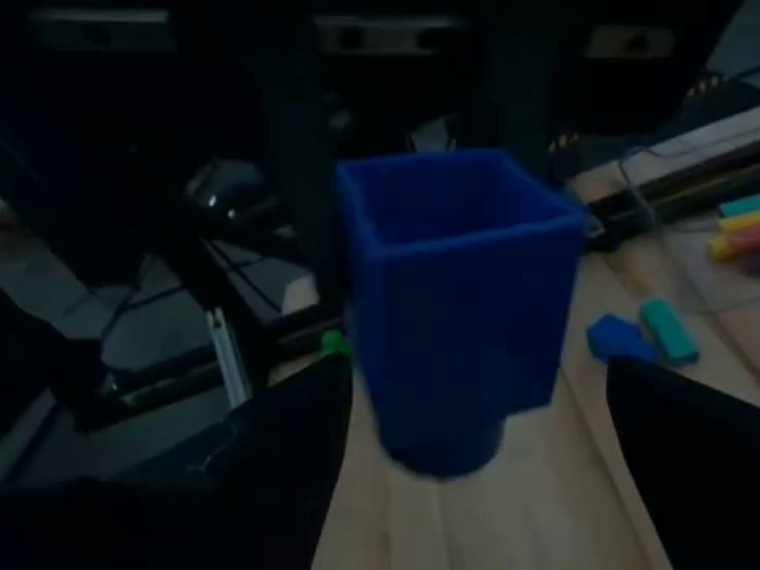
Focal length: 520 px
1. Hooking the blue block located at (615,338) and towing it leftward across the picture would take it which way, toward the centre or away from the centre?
Toward the centre
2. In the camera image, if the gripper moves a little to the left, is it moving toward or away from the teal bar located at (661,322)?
Away from
